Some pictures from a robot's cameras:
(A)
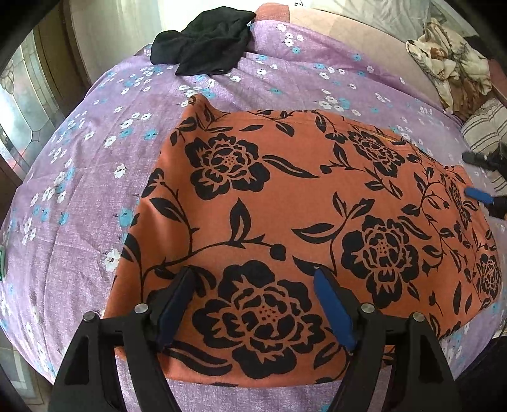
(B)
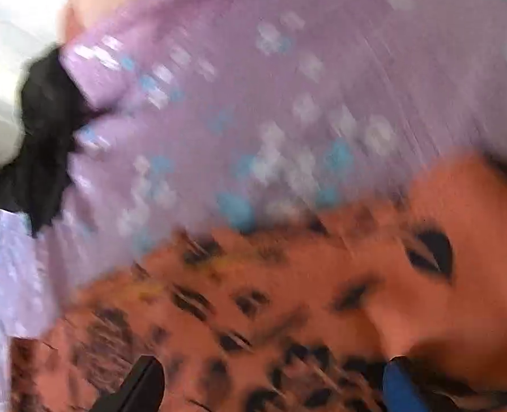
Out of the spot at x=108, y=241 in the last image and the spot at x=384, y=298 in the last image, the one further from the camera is the spot at x=108, y=241 in the last image.
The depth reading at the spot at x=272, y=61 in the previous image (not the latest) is 358 mm.
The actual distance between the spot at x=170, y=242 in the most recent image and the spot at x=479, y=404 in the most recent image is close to 209 mm.
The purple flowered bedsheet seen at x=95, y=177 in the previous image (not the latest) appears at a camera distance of 185 mm.
